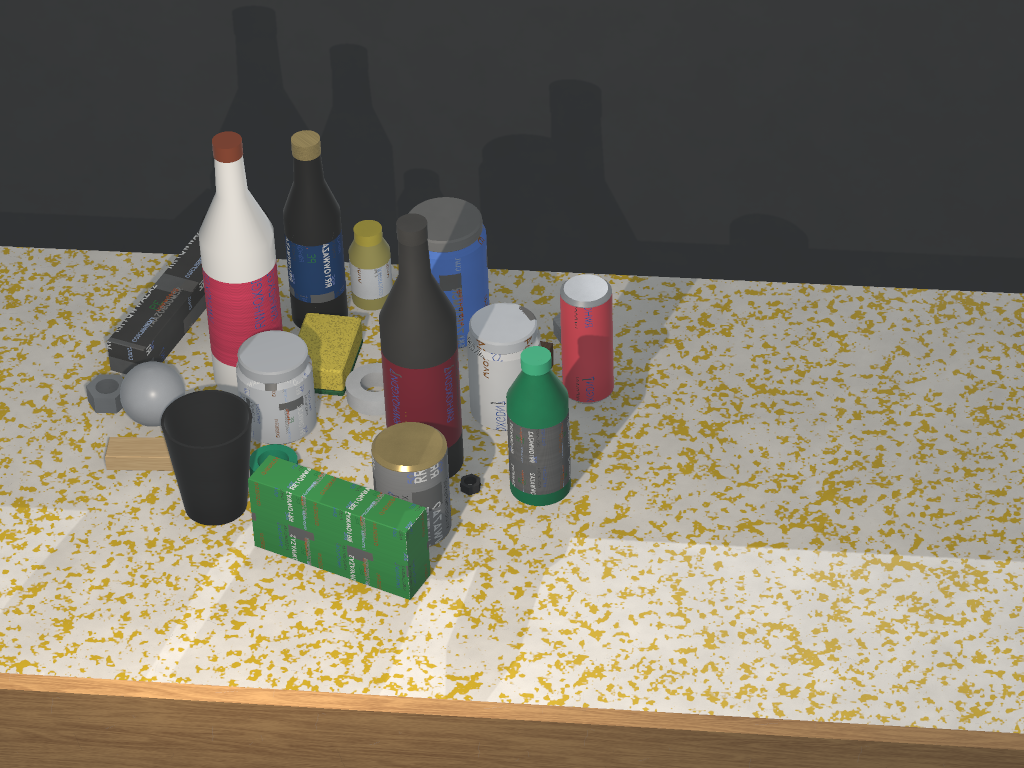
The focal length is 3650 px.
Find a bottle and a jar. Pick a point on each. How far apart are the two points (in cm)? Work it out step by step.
Bottle: pixel (236, 263), depth ≈ 367.7 cm
Jar: pixel (497, 358), depth ≈ 366.9 cm
Offset in the image plane ≈ 28.0 cm
Depth offset = 367.7 − 366.9 = 0.8 cm
Distance = √(offset in the image plane² + depth offset²) = √(28.0² + 0.8²) = 28.0 cm
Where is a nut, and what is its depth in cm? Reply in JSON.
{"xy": [468, 487], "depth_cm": 365.3}
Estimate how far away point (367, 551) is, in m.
3.53
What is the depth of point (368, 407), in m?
3.75
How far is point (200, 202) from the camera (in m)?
4.30
